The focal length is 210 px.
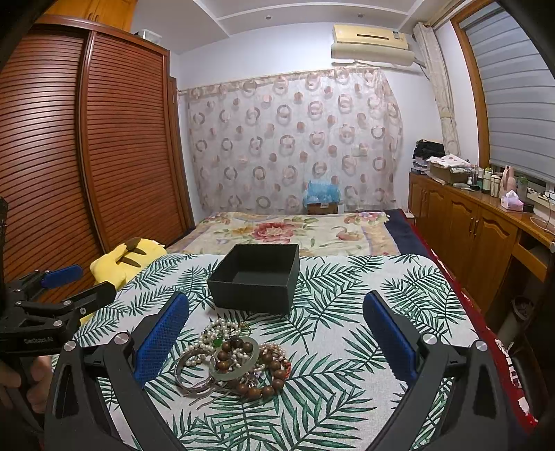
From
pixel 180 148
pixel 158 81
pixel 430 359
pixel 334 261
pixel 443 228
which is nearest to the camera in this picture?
pixel 430 359

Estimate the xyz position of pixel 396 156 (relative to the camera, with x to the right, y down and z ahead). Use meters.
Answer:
(1.246, -0.805, 1.857)

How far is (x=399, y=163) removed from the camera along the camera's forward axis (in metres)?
1.884

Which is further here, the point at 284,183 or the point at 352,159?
the point at 284,183

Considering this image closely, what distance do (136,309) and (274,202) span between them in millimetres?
2022

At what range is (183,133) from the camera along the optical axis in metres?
2.075

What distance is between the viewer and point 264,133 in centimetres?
201.4

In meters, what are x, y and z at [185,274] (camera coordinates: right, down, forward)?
(-0.200, 0.089, 0.437)

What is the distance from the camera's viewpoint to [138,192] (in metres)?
1.002

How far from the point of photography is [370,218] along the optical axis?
136.3 cm

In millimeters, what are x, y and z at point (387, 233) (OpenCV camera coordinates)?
(659, -2, 1142)

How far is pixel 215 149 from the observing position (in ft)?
7.015

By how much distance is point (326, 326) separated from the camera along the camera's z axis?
0.275m

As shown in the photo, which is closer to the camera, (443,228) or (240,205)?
(443,228)

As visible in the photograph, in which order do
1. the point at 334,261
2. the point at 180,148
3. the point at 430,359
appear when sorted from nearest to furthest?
the point at 430,359 < the point at 334,261 < the point at 180,148

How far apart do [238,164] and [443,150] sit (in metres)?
2.132

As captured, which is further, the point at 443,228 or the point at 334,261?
the point at 443,228

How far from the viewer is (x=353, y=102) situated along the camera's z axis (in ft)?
5.687

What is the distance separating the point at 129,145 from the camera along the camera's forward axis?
886 mm

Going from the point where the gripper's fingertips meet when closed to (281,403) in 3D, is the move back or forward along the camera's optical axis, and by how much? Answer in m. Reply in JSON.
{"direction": "forward", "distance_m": 0.046}

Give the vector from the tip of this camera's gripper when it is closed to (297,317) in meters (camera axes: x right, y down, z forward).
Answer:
(0.030, 0.087, 0.169)

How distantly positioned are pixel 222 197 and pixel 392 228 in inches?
70.77

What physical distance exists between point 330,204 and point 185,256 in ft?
5.553

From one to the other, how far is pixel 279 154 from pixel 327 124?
594 mm

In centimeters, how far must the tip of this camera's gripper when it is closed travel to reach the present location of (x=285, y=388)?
15.1

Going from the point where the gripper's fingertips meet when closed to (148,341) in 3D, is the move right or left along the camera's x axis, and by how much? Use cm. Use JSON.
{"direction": "left", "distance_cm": 5.2}

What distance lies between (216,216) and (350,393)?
1.544 metres
